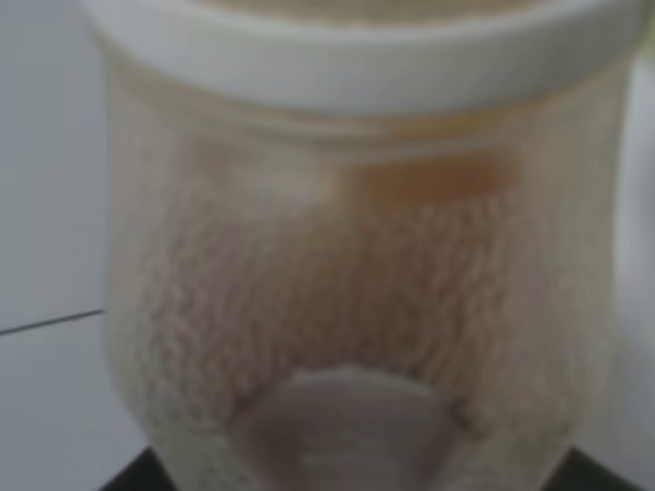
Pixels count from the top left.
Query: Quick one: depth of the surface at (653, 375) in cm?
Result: ~16.3 centimetres
